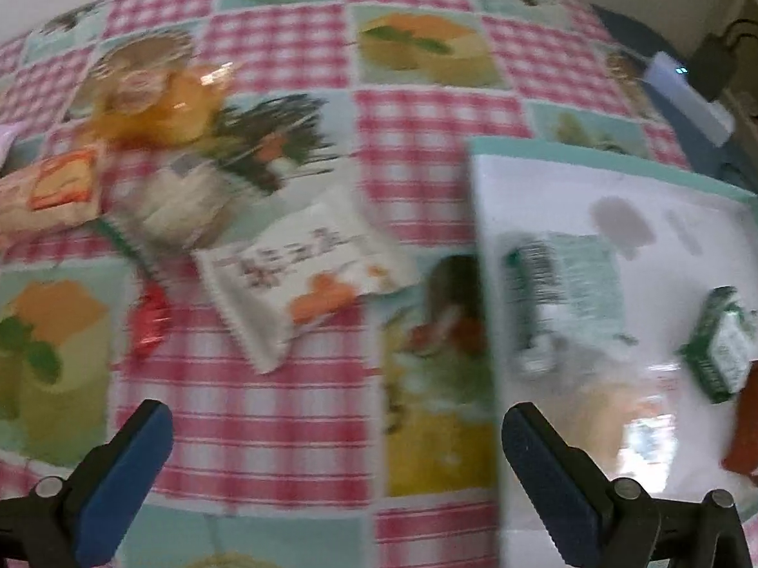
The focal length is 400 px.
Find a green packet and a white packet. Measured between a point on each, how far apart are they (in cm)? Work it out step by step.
Green packet: at (560, 283), depth ≈ 15.7 cm
White packet: at (302, 270), depth ≈ 17.4 cm
Gap across the image ≈ 11.5 cm
Depth gap = 17.4 - 15.7 = 1.7 cm
Total distance = sqrt(gap across the image^2 + depth gap^2) = sqrt(11.5^2 + 1.7^2) = 11.6 cm
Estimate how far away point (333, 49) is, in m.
0.267
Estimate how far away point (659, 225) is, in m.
0.202
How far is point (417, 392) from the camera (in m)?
0.172
